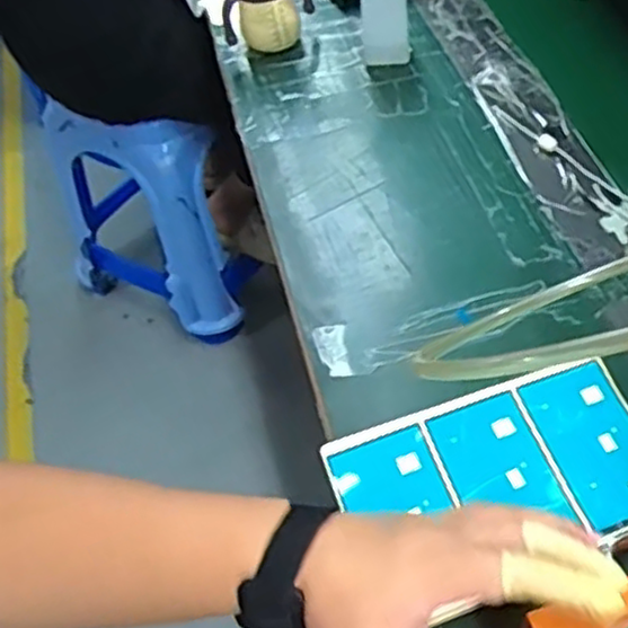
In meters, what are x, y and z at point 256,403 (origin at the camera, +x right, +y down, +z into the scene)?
(-0.109, 0.182, 1.639)

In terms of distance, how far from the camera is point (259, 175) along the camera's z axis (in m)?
0.85

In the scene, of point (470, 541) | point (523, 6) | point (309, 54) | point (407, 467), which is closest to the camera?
point (470, 541)

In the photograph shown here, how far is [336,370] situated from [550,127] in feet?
1.30

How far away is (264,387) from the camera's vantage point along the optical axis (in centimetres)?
163.7

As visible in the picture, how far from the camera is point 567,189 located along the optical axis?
0.77 metres

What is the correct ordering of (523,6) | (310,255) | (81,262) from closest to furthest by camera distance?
(310,255) < (523,6) < (81,262)

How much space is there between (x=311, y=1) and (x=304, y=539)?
32.07 inches

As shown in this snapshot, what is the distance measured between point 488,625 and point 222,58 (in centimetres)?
75.1

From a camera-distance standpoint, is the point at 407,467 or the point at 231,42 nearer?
the point at 407,467

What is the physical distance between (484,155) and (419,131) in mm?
88

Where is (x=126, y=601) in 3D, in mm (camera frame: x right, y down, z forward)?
(-91, 146, 418)

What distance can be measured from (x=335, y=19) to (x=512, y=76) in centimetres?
26.6

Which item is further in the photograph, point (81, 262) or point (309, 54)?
point (81, 262)

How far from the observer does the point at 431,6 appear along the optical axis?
1.02 metres

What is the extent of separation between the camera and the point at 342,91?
925mm

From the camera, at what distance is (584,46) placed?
1247 millimetres

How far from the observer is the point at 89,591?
16.28 inches

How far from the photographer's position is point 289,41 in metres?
0.98

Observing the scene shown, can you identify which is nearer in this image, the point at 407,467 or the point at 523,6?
the point at 407,467

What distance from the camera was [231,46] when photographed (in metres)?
0.99

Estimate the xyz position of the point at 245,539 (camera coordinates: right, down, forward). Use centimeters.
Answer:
(-3.3, 11.5, 40.9)

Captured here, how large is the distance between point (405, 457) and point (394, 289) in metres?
0.20
